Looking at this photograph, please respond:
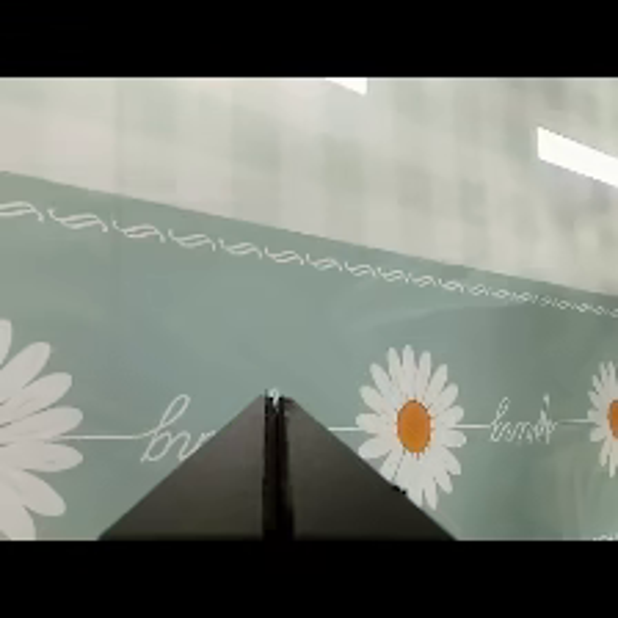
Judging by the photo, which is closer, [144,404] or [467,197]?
[144,404]

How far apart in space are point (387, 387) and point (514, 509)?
0.616ft

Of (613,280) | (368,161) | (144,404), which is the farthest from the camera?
(613,280)

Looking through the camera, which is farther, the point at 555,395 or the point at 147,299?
the point at 555,395

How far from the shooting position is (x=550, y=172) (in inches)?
27.62

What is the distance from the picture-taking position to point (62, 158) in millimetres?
361

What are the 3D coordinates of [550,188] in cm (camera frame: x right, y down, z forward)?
(27.6, -13.8, 69.6)

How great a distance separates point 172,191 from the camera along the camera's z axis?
0.403m

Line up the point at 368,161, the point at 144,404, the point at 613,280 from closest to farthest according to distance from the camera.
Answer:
the point at 144,404
the point at 368,161
the point at 613,280

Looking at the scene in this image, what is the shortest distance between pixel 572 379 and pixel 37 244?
53.9 centimetres

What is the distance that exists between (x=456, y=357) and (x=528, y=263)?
0.522 feet

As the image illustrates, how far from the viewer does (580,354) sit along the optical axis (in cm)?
68.6

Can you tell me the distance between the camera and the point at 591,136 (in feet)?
2.543

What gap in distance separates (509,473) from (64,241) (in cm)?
42.4

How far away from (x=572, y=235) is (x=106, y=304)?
0.539 m

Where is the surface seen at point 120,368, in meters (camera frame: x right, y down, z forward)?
(-0.092, 0.027, 0.364)

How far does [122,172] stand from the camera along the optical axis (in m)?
0.383

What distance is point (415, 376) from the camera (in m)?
0.517

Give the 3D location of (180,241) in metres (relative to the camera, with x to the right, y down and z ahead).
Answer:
(-0.065, -0.047, 0.401)

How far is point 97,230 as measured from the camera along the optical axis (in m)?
0.369

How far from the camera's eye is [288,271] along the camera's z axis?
45.1cm

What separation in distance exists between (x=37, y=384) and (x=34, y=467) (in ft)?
0.134

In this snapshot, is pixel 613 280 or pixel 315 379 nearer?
pixel 315 379
